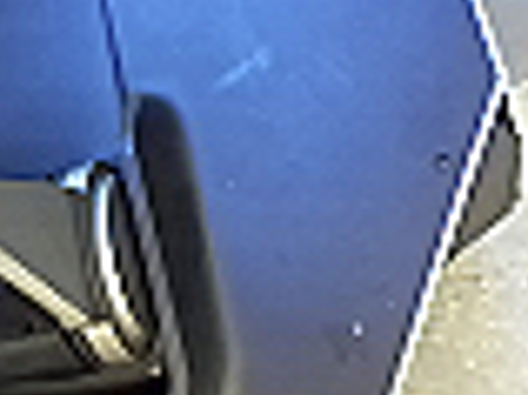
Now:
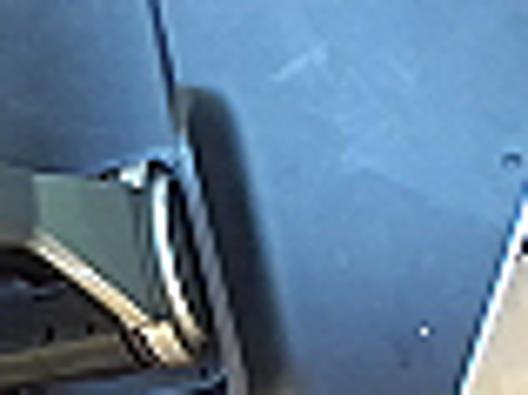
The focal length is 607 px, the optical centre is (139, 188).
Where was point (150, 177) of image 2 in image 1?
[94, 177]
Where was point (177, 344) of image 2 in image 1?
[116, 343]
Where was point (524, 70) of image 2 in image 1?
[452, 77]
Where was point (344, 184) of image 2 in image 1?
[284, 186]
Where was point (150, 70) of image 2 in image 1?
[100, 74]
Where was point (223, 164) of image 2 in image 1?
[169, 166]
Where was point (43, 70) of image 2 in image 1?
out of view
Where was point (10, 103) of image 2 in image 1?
out of view
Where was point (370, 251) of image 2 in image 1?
[308, 250]
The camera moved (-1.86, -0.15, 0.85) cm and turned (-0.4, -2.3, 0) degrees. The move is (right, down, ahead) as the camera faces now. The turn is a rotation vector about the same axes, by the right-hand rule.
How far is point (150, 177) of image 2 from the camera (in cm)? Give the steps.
Same point in image 1: (94, 177)
Lens distortion: small
With the camera's turn undone = (94, 177) rotated by (0.4, 2.3, 0) degrees = (118, 173)
Shift in x = 118 - 150 = -32 px
Pixels from centre = 118 - 139 = -21 px
Depth = (focal length · move right - pixels from centre · move ahead) / shift = (607 · (-1.86) - (-21) · 0.85) / (-32) = (-1129.02 - (-17.85)) / (-32) = -1111.17 / (-32) = 34.7 cm
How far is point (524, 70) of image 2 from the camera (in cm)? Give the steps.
Same point in image 1: (452, 77)
Lens distortion: small
With the camera's turn undone = (452, 77) rotated by (0.4, 2.3, 0) degrees = (484, 70)
Shift in x = 484 - 524 = -40 px
Pixels from centre = 484 - 139 = 345 px
Depth = (focal length · move right - pixels from centre · move ahead) / shift = (607 · (-1.86) - 345 · 0.85) / (-40) = (-1129.02 - 293.25) / (-40) = -1422.27 / (-40) = 35.6 cm
